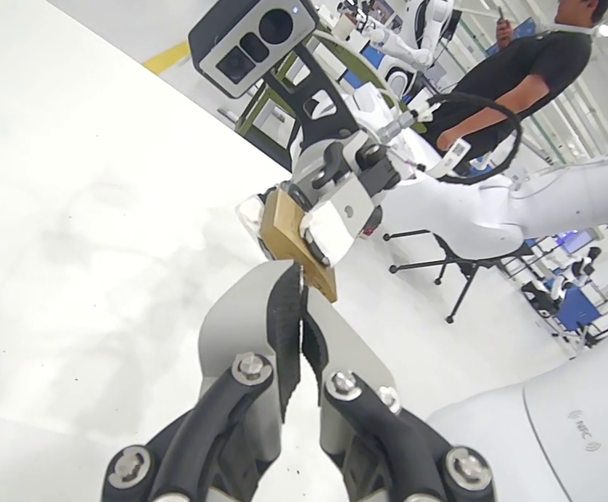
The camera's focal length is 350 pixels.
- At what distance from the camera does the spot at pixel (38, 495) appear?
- about 6.4 inches
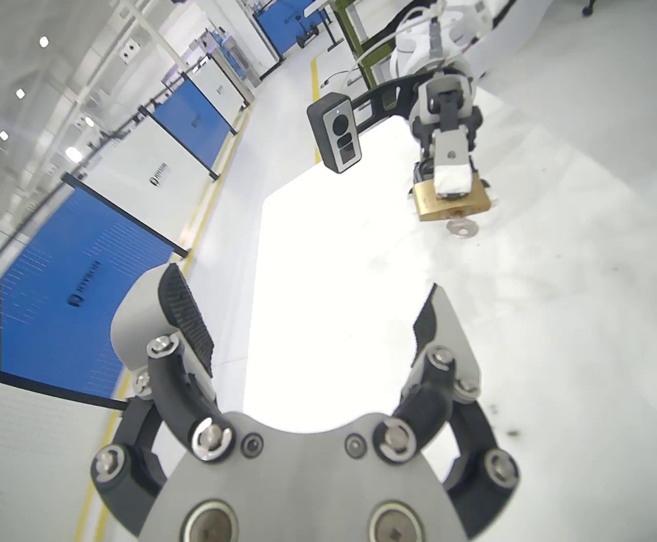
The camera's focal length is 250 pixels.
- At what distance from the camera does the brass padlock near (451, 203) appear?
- about 6.4 inches
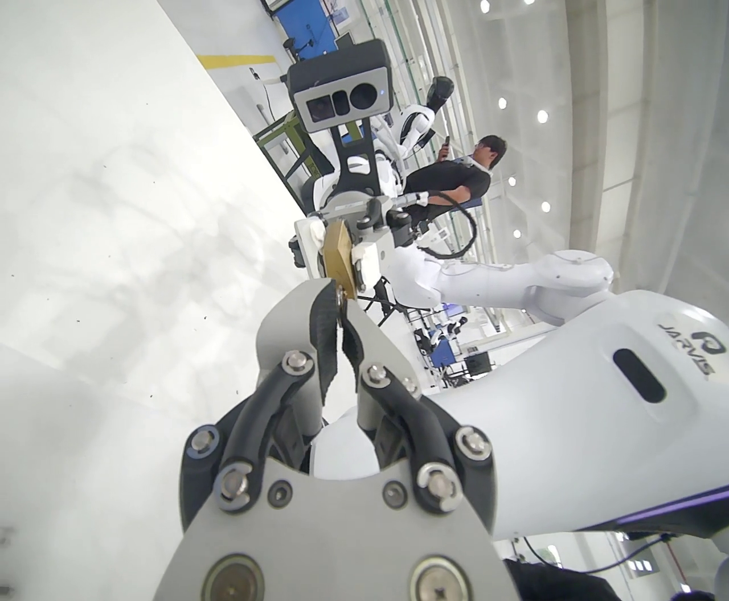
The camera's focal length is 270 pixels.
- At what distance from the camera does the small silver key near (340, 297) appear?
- about 5.0 inches
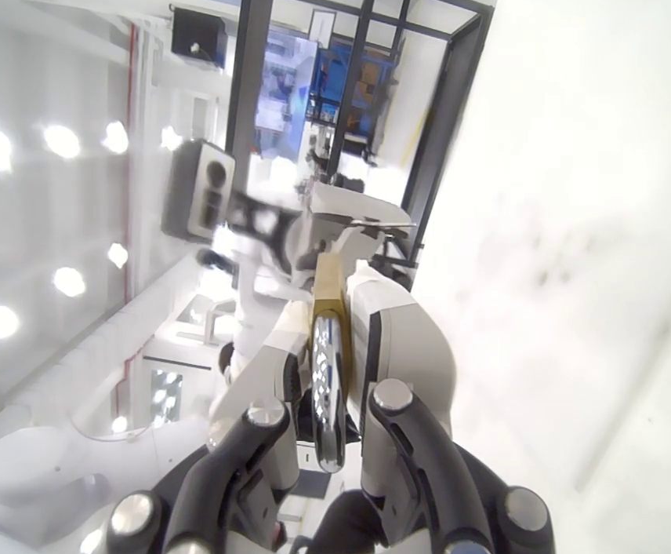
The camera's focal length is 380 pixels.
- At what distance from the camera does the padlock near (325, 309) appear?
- about 4.6 inches
